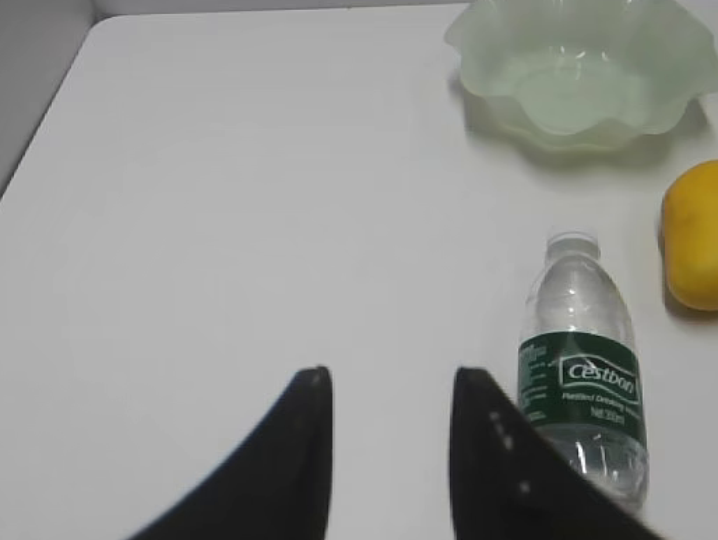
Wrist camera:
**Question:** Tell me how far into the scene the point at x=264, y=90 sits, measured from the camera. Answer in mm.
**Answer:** 598 mm.

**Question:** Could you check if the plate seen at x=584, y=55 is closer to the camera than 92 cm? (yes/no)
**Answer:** Yes.

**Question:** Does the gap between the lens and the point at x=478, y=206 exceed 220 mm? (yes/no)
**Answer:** Yes.

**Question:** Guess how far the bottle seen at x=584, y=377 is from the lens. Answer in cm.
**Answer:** 33.8 cm.

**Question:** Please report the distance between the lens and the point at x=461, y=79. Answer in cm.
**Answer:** 51.9 cm.

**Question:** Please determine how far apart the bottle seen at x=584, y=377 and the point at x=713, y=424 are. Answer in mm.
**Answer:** 95 mm.

